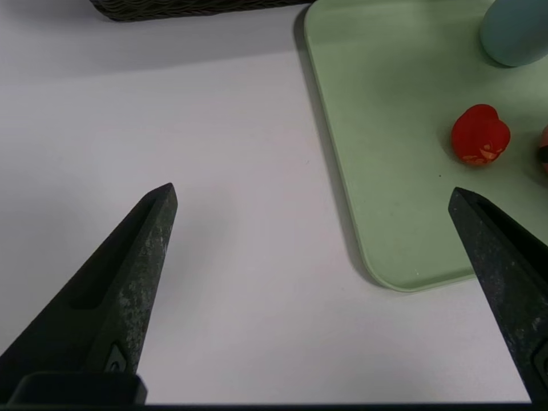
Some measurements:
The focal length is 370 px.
Locate a blue-grey cup with one point. Answer 'none' if you can't see it. (x=534, y=29)
The spot at pixel (x=35, y=180) closer than 0.15 m to the lens? Return a boolean. False
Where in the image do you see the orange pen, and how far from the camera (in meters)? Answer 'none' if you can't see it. none
Depth reading at the spot at pixel (x=275, y=355)? 0.265 m.
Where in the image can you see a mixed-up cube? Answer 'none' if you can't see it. none
